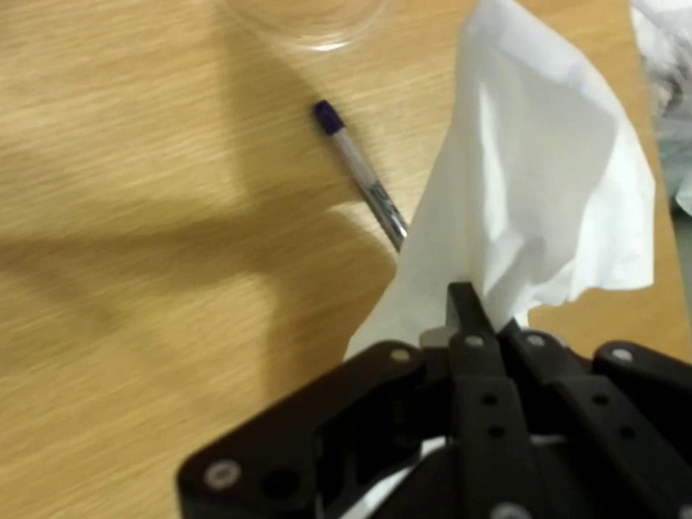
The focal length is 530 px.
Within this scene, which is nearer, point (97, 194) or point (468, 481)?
point (468, 481)

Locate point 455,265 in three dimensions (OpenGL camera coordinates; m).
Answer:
(0.032, -0.002, -0.155)

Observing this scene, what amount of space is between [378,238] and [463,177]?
0.105 m

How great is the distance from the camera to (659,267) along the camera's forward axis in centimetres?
30.9

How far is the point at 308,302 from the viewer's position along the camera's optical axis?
24.6 centimetres

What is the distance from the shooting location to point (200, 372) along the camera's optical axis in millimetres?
237

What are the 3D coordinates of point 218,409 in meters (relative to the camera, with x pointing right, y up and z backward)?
(-0.057, -0.068, -0.243)

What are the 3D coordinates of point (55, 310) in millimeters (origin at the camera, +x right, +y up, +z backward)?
(-114, -20, -215)

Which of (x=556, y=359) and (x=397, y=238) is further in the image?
(x=397, y=238)

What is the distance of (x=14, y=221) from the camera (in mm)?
206

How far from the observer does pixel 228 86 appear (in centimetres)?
22.0

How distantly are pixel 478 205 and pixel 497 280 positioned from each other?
0.021 m

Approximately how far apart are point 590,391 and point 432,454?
0.107ft

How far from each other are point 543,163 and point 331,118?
0.381ft

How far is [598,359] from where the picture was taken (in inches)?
4.72

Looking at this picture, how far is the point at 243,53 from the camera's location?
21.9 centimetres

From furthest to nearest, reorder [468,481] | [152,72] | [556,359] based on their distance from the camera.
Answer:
[152,72] > [556,359] > [468,481]

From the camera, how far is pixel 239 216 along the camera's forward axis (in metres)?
0.230

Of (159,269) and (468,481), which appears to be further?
(159,269)

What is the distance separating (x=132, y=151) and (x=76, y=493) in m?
0.145

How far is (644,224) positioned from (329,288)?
0.466ft

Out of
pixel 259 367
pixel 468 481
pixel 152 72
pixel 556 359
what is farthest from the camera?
pixel 259 367

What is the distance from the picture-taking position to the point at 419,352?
122 mm
